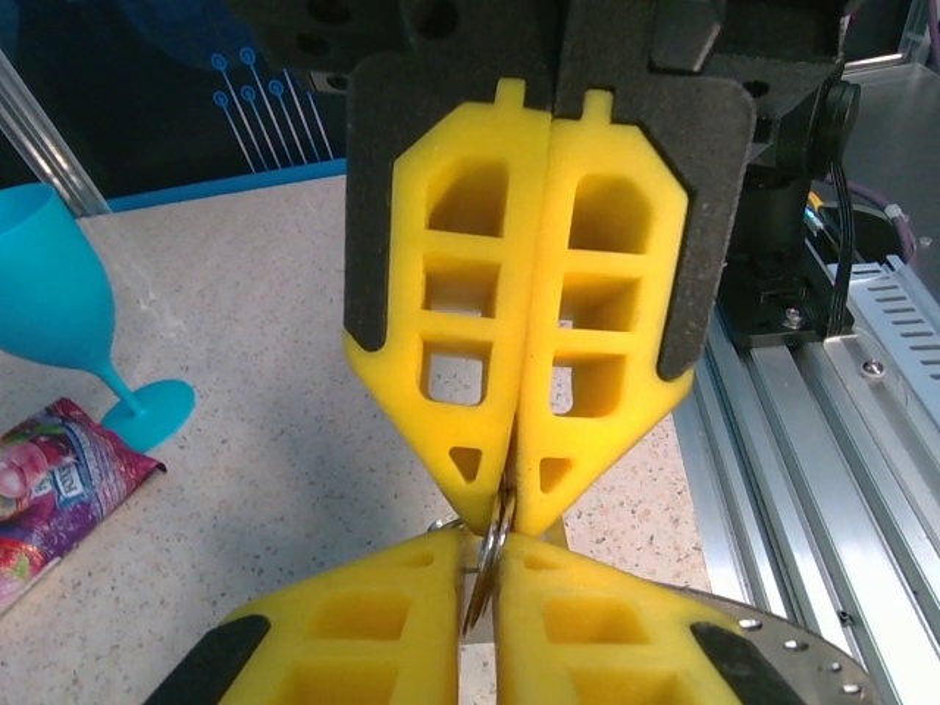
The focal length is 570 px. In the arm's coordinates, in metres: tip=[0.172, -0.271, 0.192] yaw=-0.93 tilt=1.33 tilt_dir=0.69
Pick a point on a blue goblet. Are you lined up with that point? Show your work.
Blue goblet: pixel (56, 300)
Where the gripper would land if it went straight down: (477, 561)
Offset right in the picture ≈ -0.252 m
Offset up in the picture ≈ 0.206 m
Picture right, in the arm's axes = (cos(yaw), sin(yaw)) = (cos(-0.93), sin(-0.93)) = (0.598, -0.802)
Picture up, in the arm's axes = (-sin(yaw), cos(yaw)) = (0.802, 0.598)
Move = offset right * picture right + offset up * picture up = -0.252 * (0.598, -0.802) + 0.206 * (0.802, 0.598) = (0.015, 0.325) m
New position = tip + move = (0.172, -0.271) + (0.015, 0.325) = (0.187, 0.054) m
Length of the move = sqrt(0.015^2 + 0.325^2) = 0.325 m
Lined up (within 0.02 m)? 0.325 >= 0.02, so no
